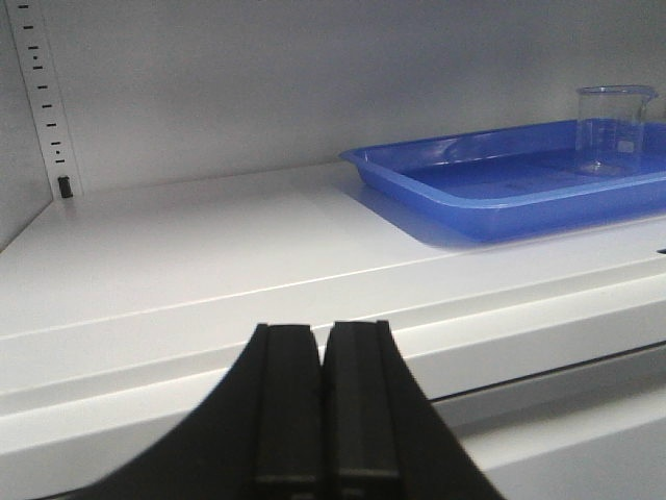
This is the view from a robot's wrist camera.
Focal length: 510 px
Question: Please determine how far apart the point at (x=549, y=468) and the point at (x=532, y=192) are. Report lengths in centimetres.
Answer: approx. 23.9 centimetres

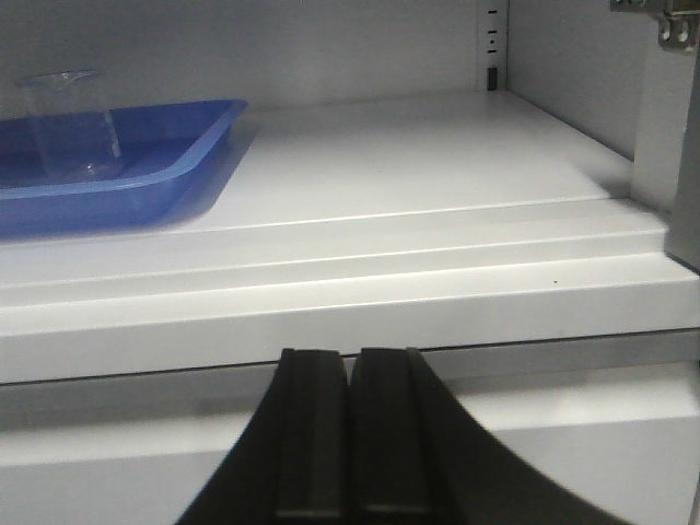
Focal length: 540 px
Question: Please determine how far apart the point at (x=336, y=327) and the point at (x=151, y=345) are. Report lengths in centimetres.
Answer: approx. 7.7 centimetres

